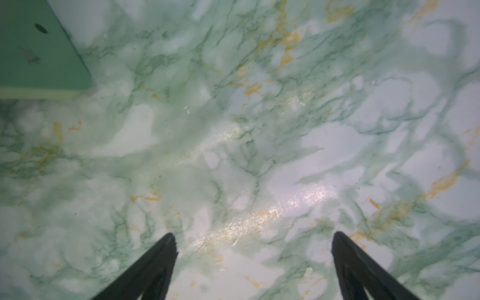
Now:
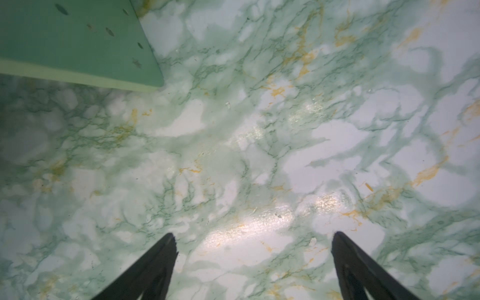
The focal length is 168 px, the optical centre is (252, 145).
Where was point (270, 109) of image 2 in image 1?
[245, 113]
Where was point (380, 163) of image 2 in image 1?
[387, 174]
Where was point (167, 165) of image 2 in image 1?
[114, 194]
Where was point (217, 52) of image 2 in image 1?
[164, 35]
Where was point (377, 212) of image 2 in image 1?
[384, 232]
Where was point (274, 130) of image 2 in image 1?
[252, 141]
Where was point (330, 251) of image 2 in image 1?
[329, 281]
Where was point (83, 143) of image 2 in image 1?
out of view
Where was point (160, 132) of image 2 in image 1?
[98, 151]
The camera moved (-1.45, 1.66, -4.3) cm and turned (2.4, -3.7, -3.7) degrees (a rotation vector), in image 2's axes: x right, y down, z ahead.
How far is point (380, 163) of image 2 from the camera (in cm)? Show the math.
Match in image 1: (387, 174)
Lens distortion: small
With the camera's turn undone = (387, 174) rotated by (-2.4, 3.7, 3.7) degrees = (405, 193)
Shift in y = 193 - 163 = 30 px
Pixels from centre = 193 - 145 = 48 px
Depth = (focal length × move down - pixels from centre × move ahead) / shift = (168 × 1.66 - 48 × (-4.3)) / 30 = (278.88 - (-206.4)) / 30 = 485.28 / 30 = 16.2 cm
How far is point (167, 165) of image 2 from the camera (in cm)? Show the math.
Match in image 1: (114, 194)
Lens distortion: small
With the camera's turn undone = (114, 194) rotated by (-2.4, 3.7, 3.7) degrees = (127, 191)
Shift in x = 127 - 167 = -40 px
Pixels from centre = 127 - 252 = -125 px
Depth = (focal length × move right - pixels from centre × move ahead) / shift = (168 × (-1.45) - (-125) × (-4.3)) / (-40) = (-243.6 - 537.5) / (-40) = -781.1 / (-40) = 19.5 cm
